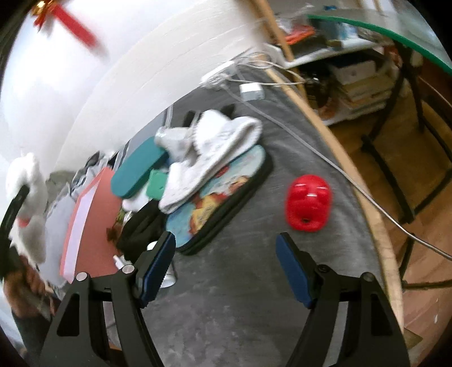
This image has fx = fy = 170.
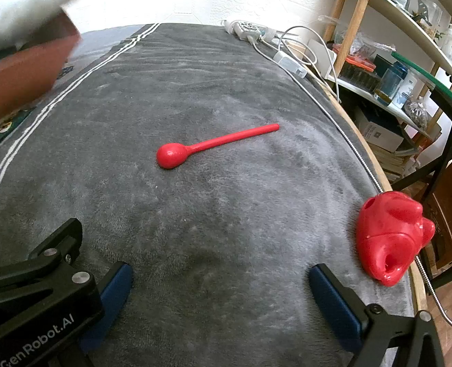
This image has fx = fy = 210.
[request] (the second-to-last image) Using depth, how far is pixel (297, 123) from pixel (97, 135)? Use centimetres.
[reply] 101.8 cm
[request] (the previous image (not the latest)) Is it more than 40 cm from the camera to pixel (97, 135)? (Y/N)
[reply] Y
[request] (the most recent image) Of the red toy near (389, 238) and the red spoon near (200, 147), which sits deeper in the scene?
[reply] the red spoon
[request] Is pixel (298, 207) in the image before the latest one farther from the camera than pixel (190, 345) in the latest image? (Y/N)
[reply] Y
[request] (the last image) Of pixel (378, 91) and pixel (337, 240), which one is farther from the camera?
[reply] pixel (378, 91)
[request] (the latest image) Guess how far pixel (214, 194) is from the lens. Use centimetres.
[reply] 12.8 cm
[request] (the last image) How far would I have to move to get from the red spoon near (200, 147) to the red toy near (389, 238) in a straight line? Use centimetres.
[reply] 14.1 cm
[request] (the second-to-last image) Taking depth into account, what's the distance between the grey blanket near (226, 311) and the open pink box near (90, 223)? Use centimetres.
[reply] 34.5 cm
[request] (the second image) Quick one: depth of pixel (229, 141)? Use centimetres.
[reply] 16.0 cm
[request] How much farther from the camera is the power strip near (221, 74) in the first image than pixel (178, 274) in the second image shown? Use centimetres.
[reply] 35.7 cm
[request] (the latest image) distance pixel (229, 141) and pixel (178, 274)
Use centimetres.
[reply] 10.3 cm
